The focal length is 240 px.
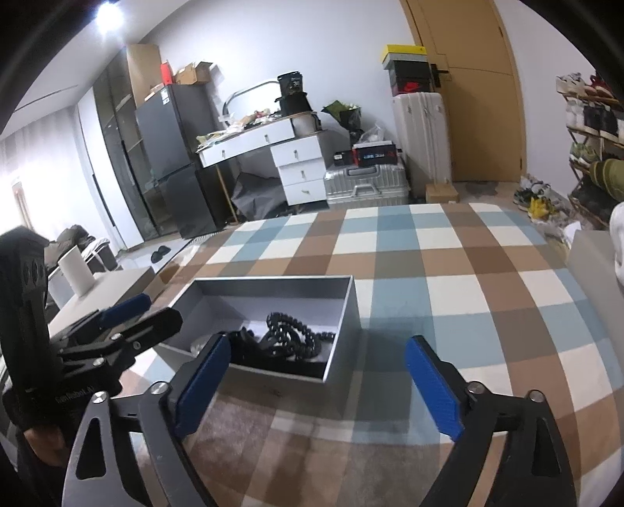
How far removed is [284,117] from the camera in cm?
133.6

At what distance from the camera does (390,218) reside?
0.413 meters

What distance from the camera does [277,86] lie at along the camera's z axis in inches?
58.75

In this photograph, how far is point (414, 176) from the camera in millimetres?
1335

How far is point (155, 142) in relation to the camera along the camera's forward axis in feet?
4.903

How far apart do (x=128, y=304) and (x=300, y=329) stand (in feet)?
0.550

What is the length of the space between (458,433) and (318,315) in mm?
185

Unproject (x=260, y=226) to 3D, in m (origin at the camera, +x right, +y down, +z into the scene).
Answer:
(-0.133, -0.099, 0.525)

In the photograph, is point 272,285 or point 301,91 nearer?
point 272,285

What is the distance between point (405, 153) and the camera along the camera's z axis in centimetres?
129.6

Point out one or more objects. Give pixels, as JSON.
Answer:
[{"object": "bead bracelets", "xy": [296, 335]}]

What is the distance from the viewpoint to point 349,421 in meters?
0.153

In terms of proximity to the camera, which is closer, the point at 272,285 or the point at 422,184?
the point at 272,285

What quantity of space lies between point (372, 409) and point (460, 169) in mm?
2088

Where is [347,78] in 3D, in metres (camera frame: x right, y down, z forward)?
(0.213, -1.461, 1.393)

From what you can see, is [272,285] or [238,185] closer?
[272,285]

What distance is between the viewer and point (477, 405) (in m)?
0.053

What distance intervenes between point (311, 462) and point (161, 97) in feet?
7.437
